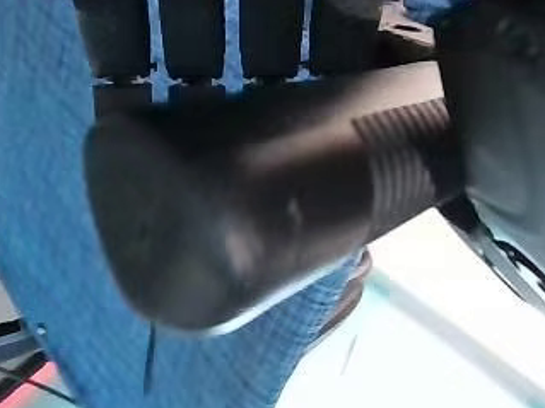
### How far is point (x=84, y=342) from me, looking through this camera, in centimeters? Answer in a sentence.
The z-distance from the camera to point (x=84, y=342) is 24.2cm.

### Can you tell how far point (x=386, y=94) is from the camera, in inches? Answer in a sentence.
The range from the camera to point (x=386, y=94) is 4.0in.

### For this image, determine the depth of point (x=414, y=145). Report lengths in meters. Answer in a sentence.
From the lens, point (x=414, y=145) is about 0.094m away.

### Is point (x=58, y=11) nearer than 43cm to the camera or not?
yes

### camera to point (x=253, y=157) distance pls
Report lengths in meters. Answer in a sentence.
Point (x=253, y=157) lies at roughly 0.082m from the camera.

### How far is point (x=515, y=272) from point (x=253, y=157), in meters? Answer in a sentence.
The segment joining point (x=515, y=272) and point (x=253, y=157) has a length of 0.059m.

